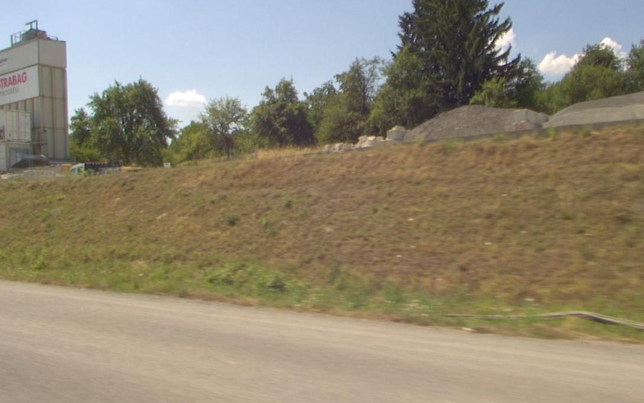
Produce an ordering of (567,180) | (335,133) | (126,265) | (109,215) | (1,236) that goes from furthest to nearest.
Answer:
(335,133) > (1,236) > (109,215) > (126,265) > (567,180)

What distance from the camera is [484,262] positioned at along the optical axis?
1133 centimetres

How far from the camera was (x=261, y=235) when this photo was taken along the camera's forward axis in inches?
587

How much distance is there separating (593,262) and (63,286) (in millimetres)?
10448

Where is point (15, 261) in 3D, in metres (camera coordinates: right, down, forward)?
(-9.34, 1.75, 17.61)

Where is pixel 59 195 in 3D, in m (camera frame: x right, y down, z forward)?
(-9.92, -0.23, 21.89)

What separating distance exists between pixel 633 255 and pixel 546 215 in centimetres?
204

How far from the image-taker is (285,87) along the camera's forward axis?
222 feet

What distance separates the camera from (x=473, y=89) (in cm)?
6429

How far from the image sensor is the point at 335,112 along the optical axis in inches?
2559

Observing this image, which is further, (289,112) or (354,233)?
(289,112)

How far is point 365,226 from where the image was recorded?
1362 centimetres

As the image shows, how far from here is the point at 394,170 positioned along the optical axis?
15706 millimetres

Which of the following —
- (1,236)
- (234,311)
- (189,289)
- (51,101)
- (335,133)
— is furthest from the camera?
(335,133)

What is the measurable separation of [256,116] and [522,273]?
61.6m

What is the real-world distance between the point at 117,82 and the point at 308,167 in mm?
55075

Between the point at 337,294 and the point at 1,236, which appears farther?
the point at 1,236

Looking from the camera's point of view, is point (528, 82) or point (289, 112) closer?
point (528, 82)

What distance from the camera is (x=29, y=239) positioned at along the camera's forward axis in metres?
19.2

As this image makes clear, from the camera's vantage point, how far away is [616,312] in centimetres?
828

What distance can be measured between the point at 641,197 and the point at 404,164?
5.90 metres

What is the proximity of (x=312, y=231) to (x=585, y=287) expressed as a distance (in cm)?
656

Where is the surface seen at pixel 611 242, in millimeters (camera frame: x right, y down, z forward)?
(5366, 729, 10747)
